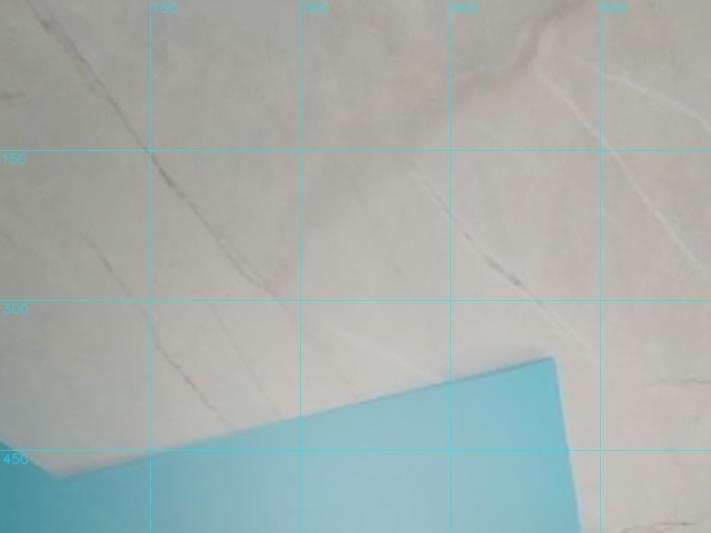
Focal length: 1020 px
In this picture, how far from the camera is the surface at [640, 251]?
112 millimeters
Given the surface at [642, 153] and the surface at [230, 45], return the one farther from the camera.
the surface at [642, 153]
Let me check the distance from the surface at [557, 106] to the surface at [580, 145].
5 millimeters
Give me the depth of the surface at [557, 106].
108 millimeters
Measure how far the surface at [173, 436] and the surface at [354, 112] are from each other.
34 millimeters
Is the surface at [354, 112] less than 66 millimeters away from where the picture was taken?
no
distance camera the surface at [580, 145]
109 millimeters
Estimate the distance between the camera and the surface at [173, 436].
87 millimeters
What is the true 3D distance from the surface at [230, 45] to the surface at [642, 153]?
48 millimeters
